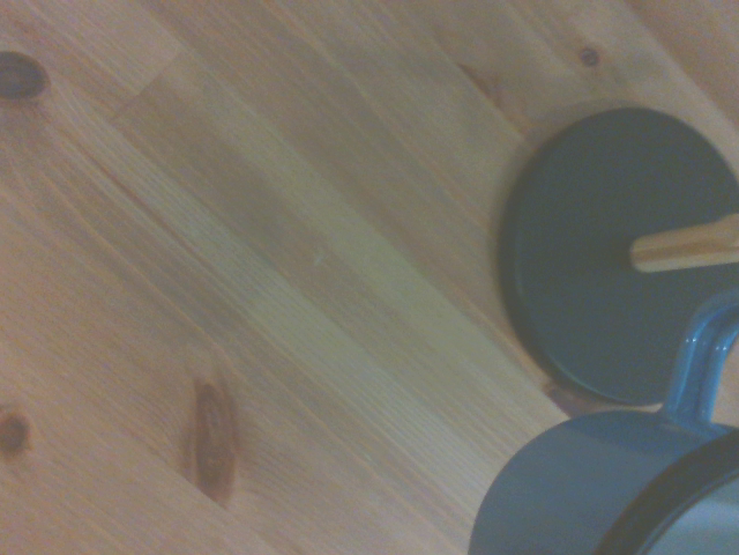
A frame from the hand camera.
Range to the spot at pixel [561, 192]?
A. 350mm
B. 715mm
A. 350mm

What distance separates the spot at pixel [592, 56] from the spot at pixel [378, 271]?
A. 170mm
B. 346mm
A. 170mm

The spot at pixel [378, 271] closer than 600mm to the lens?
A. No
B. Yes
B. Yes

Farther one, the spot at pixel [592, 56] or the spot at pixel [368, 448]?
A. the spot at pixel [592, 56]
B. the spot at pixel [368, 448]
A. the spot at pixel [592, 56]

